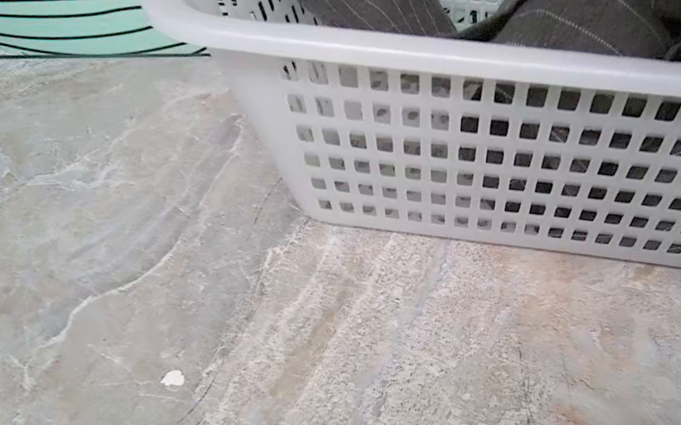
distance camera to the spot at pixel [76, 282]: 0.256 metres
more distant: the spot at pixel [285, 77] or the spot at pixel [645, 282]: the spot at pixel [645, 282]
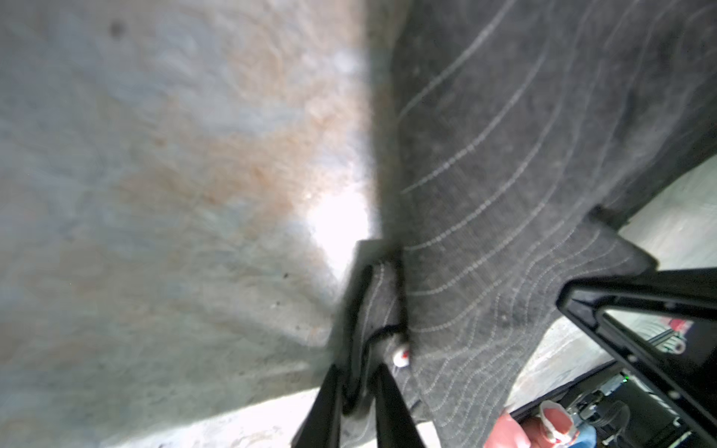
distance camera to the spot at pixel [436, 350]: 0.093 metres
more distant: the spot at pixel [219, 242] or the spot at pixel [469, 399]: the spot at pixel [469, 399]
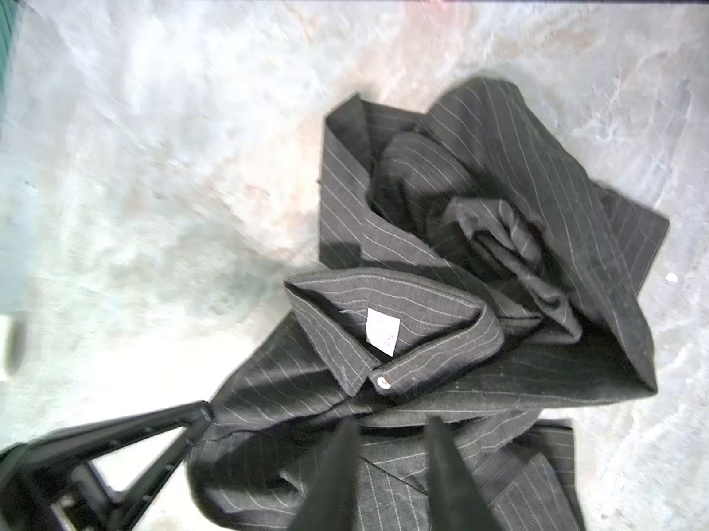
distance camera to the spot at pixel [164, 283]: 0.361 metres
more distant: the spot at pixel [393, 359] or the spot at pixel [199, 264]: the spot at pixel [199, 264]
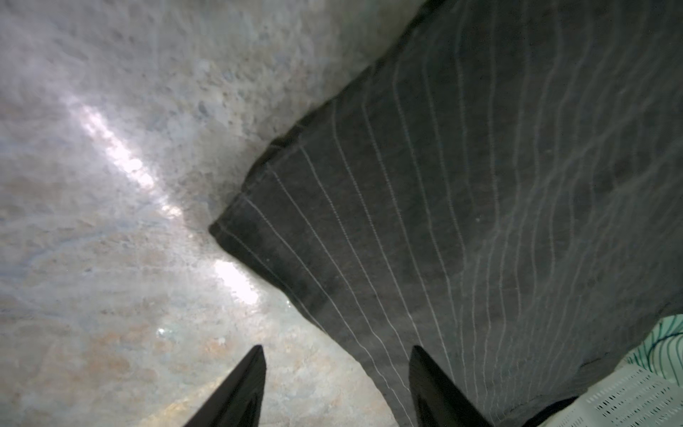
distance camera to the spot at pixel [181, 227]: 0.083 metres
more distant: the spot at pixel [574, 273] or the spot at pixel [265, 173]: the spot at pixel [574, 273]
